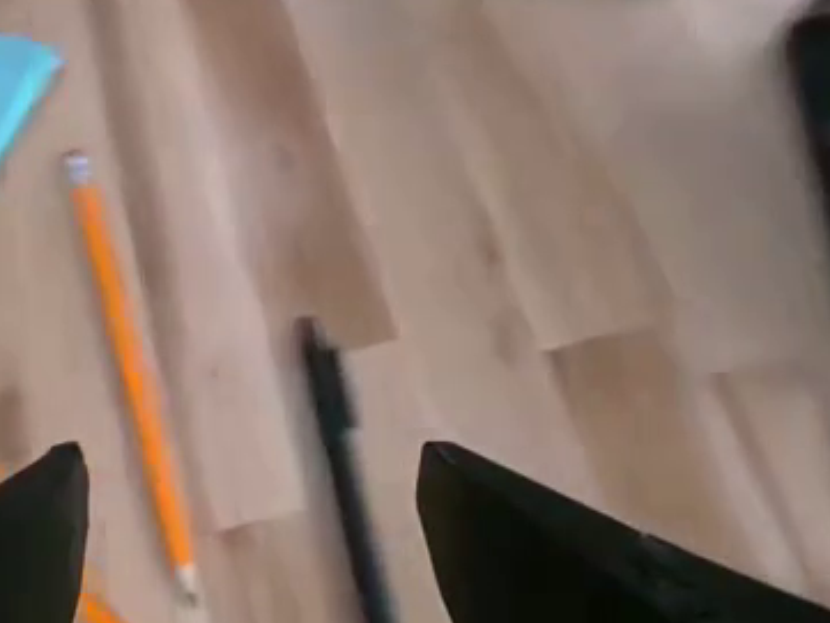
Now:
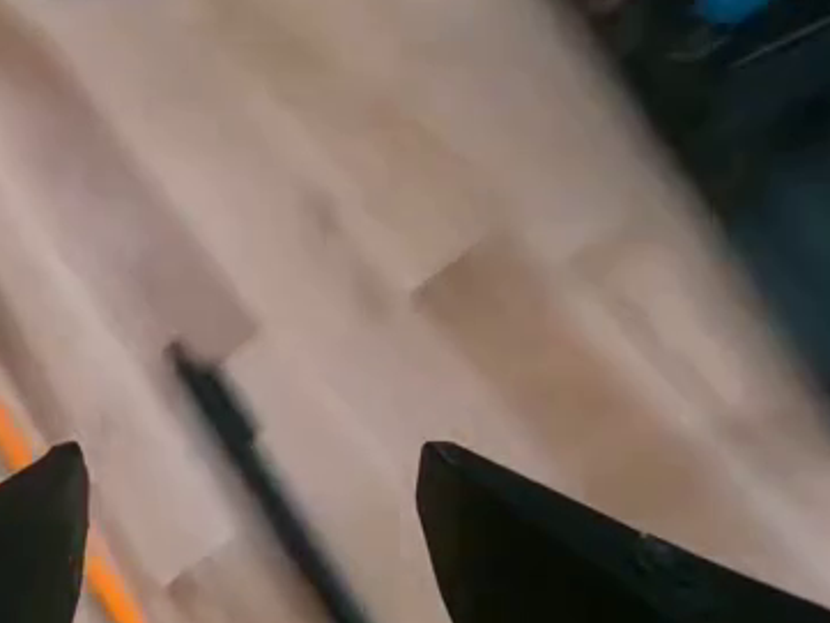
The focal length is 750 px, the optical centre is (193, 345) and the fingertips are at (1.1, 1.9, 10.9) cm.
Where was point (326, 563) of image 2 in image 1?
[376, 563]
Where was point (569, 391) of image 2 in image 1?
[666, 496]
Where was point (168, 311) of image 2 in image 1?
[310, 287]
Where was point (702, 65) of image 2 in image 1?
out of view
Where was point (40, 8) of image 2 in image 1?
out of view
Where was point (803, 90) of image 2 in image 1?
out of view
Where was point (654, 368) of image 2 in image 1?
[761, 505]
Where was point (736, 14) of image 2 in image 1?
out of view
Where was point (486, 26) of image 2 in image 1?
[718, 125]
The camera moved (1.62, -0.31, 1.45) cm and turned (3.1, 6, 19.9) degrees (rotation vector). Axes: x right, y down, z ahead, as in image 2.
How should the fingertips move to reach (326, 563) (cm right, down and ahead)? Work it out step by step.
Same point in image 1: (376, 563)
Lens distortion: small
With the camera's turn undone = (376, 563) rotated by (-3.1, -6, -19.9) degrees = (367, 539)
Shift in x = 367 - 326 = 41 px
Pixels from centre = 367 - 193 = 174 px
Depth = (focal length * move right - pixels from centre * move ahead) / shift = (750 * 1.62 - 174 * 1.45) / 41 = (1215 - 252.3) / 41 = 962.7 / 41 = 23.5 cm
Right of the camera = (x - centre x) * depth / focal length = (326 - 193) * 23.5 / 750 = 4.2 cm
Down from the camera = (y - centre y) * depth / focal length = (563 - 345) * 23.5 / 750 = 6.8 cm
Offset = (right, down, depth) - fingertips = (4.2, 6.8, 23.5) - (1.1, 1.9, 10.9) = (3.1, 4.9, 12.6) cm
Would the fingertips close on that exact spot? no
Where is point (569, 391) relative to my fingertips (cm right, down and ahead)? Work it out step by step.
Same point in image 1: (666, 496)
Lens distortion: small, but there's too little parallax to triangulate reliably
Depth: about 22.6 cm
Right of the camera = (x - centre x) * depth / focal length = (569 - 193) * 22.6 / 750 = 11.3 cm
Down from the camera = (y - centre y) * depth / focal length = (391 - 345) * 22.6 / 750 = 1.4 cm
Offset = (right, down, depth) - fingertips = (11.3, 1.4, 22.6) - (1.1, 1.9, 10.9) = (10.2, -0.5, 11.7) cm
Would the fingertips close on that exact spot? no
